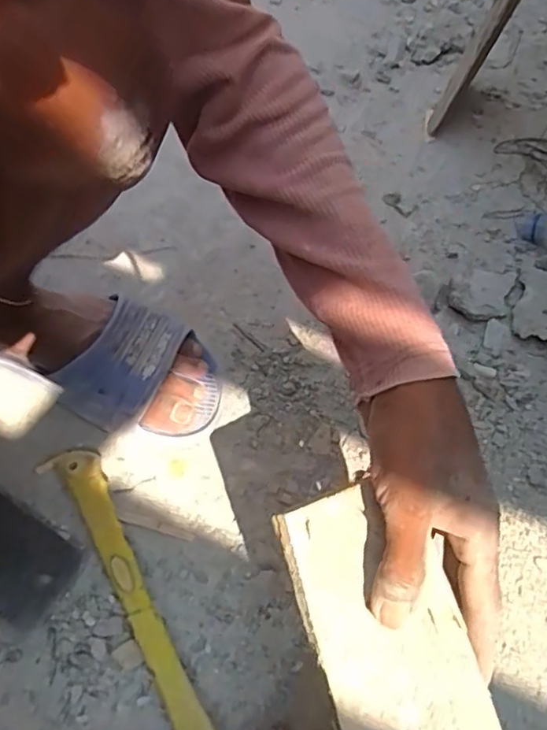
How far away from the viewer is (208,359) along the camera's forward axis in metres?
0.561

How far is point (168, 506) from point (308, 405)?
148 millimetres

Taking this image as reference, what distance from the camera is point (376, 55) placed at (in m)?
0.787

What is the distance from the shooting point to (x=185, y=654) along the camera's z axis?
1.499 ft

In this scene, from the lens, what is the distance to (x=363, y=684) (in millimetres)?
306

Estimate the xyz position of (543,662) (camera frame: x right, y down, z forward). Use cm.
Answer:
(20.7, 22.4, 44.4)

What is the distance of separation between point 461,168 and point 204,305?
0.351m

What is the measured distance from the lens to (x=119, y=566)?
1.540 ft

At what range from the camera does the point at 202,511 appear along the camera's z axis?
0.512m

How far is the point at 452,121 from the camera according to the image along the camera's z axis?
29.01 inches

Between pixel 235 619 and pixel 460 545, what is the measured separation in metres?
0.234

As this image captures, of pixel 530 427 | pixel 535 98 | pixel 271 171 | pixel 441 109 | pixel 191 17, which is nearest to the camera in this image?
pixel 191 17

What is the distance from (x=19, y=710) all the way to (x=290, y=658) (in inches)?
7.52

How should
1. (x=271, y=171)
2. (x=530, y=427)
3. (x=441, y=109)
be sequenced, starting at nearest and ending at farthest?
(x=271, y=171) → (x=530, y=427) → (x=441, y=109)

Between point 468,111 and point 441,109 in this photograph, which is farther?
point 468,111

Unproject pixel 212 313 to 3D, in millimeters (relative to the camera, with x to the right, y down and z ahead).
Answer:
(-57, -53, 602)

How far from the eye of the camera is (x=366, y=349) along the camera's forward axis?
0.314m

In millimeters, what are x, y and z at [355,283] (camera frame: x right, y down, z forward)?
(46, -44, 316)

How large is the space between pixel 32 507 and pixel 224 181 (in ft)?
1.061

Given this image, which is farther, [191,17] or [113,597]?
[113,597]

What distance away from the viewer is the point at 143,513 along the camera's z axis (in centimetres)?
51.1

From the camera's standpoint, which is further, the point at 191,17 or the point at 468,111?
the point at 468,111

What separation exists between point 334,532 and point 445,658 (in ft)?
0.268
